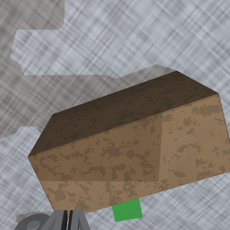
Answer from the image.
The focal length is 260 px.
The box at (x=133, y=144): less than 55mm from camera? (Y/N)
N
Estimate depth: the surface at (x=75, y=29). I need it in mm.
188
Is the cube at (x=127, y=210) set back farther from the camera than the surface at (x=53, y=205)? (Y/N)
Y
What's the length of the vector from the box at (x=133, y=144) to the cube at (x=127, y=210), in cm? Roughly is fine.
10
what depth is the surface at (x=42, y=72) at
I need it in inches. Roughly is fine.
8
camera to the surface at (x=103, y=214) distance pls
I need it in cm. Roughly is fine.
24
